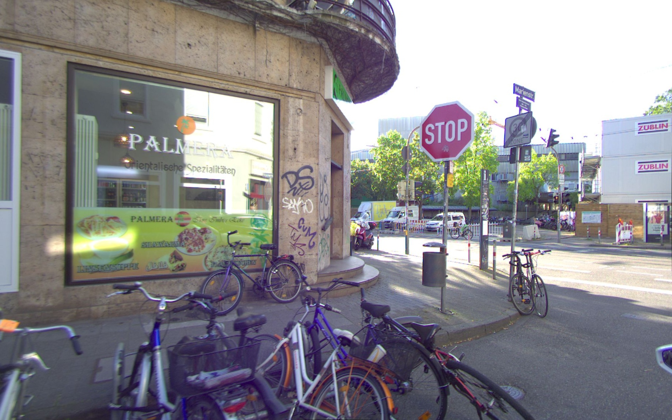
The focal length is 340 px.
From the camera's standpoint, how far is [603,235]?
80.4 feet

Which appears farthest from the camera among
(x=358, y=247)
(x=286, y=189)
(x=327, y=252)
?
(x=358, y=247)

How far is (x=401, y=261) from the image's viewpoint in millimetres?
10095

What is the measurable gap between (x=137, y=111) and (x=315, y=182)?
3515 millimetres

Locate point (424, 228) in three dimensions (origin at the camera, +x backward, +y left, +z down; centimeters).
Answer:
(-3545, -884, 157)

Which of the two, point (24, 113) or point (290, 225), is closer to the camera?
point (24, 113)

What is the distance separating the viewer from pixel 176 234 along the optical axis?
16.9 ft

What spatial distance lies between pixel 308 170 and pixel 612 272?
9.34m

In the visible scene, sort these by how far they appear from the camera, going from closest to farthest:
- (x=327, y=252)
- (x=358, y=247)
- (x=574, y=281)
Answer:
1. (x=327, y=252)
2. (x=574, y=281)
3. (x=358, y=247)

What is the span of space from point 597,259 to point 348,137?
1000cm

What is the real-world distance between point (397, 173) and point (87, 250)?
1417 inches

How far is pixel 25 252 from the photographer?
4178 mm

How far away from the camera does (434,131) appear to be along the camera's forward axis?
559cm

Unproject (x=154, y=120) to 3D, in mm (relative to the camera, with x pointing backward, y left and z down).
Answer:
(-6908, 3691, -1781)

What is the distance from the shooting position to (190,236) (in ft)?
16.9

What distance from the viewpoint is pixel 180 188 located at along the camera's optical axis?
9362mm

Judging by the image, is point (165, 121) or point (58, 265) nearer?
point (58, 265)

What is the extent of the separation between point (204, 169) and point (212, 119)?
3066mm

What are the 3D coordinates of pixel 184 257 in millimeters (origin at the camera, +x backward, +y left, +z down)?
(-5160, 2305, 638)

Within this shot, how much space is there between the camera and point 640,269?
32.9 feet

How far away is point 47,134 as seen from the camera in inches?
169

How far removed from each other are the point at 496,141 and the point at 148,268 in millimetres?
6562

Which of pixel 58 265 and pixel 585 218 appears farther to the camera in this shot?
pixel 585 218
